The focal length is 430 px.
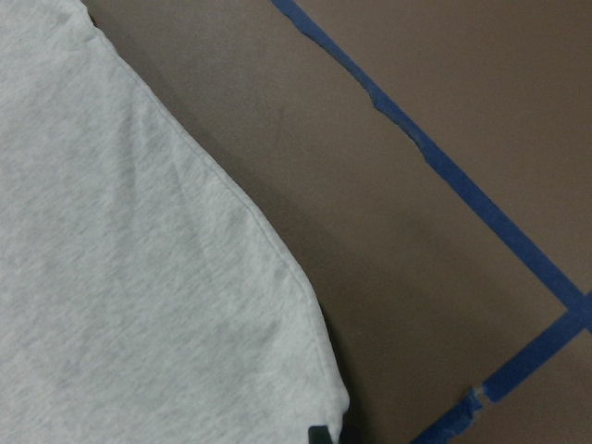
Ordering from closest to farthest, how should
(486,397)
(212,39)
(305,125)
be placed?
(486,397) < (305,125) < (212,39)

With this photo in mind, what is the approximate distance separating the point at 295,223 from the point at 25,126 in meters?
0.18

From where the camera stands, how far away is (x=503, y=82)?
8.83 inches

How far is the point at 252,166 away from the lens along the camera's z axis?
0.772 feet

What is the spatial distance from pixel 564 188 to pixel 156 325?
0.21 meters

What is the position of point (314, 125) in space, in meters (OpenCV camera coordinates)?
(0.009, -0.052, 0.235)

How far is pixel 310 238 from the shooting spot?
22.1 cm

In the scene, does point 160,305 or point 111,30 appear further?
point 111,30

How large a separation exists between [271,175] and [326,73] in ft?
0.22

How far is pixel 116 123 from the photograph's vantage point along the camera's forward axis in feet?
0.83

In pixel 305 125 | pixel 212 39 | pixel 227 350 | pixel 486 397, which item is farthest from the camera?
pixel 212 39

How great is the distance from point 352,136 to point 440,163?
1.88 inches

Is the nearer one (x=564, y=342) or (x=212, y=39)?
(x=564, y=342)

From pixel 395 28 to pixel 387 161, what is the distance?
80 mm

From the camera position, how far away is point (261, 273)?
0.718 feet

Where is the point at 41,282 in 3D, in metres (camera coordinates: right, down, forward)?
(-0.142, 0.034, 0.237)

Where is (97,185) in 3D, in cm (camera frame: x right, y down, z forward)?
(-11.5, -2.0, 24.7)

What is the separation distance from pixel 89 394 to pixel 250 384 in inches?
3.34

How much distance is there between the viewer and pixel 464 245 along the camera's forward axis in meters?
0.21

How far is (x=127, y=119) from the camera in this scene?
252mm

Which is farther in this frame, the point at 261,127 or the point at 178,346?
the point at 261,127

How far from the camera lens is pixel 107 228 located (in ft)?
0.79

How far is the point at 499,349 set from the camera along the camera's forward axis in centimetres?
19.6
